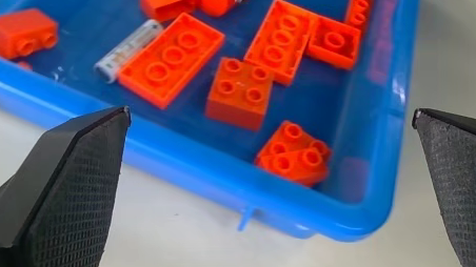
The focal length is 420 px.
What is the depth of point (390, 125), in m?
0.169
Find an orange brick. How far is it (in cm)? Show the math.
Pixel: (238, 99)
Edges: (231, 123), (249, 65)
Apparent size = √((249 - 231)² + (123 - 65)²) = 61 px
Real size ≈ 3.3 cm
Distance from the camera = focal length · real size / apparent size = 420 · 3.3 / 61 = 22.7 cm
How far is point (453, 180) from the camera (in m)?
0.083
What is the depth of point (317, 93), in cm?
24.1
